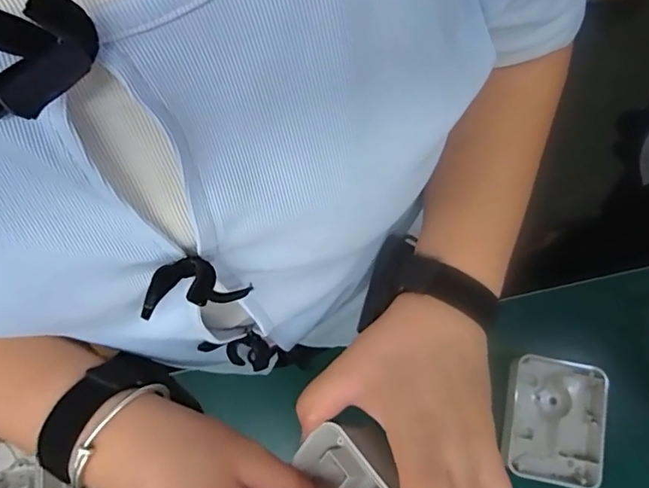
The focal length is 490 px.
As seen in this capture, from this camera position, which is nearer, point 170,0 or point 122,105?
point 170,0

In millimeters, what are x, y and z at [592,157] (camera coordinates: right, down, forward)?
(420, -136, 736)

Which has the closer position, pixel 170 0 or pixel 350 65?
pixel 170 0

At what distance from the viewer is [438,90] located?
0.203 meters

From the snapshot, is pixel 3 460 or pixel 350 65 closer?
pixel 350 65

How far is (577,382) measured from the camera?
1.755 ft

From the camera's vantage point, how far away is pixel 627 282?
0.631m

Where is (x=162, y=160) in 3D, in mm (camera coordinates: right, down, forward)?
(-61, -32, 192)

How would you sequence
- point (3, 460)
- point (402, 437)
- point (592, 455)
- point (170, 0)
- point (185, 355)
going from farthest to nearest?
point (3, 460) → point (592, 455) → point (185, 355) → point (402, 437) → point (170, 0)

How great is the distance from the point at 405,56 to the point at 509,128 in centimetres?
14.6

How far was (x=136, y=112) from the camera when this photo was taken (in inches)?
7.13

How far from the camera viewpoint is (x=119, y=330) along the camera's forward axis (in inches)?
9.93

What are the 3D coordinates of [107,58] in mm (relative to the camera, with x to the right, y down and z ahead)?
(-70, -61, 165)

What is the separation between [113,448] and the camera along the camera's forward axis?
0.888ft

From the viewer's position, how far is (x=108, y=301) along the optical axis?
232 mm

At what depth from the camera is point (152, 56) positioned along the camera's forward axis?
0.169 m

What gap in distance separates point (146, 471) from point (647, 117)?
733mm

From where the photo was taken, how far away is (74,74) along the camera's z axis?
0.512 ft

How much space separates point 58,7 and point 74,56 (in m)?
0.014

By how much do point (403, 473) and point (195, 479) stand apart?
10.6 centimetres

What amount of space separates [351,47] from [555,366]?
0.505 meters

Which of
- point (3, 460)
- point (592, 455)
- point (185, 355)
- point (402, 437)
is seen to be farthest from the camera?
point (3, 460)

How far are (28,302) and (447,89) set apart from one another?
0.200m
